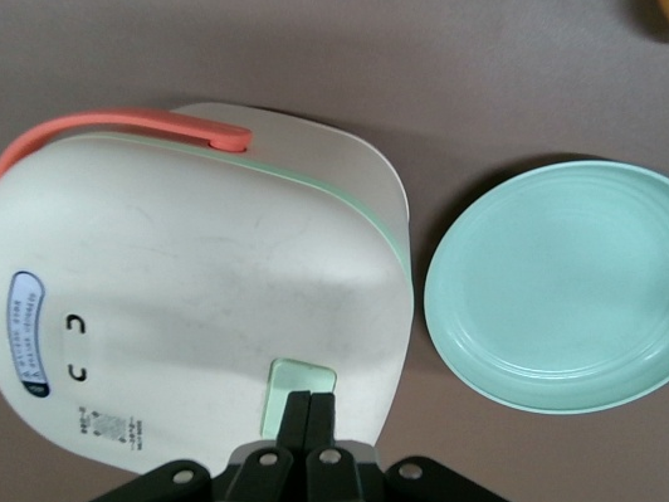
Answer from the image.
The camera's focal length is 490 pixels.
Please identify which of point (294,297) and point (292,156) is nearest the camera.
point (294,297)
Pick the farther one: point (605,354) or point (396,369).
point (605,354)
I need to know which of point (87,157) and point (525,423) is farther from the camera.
point (525,423)
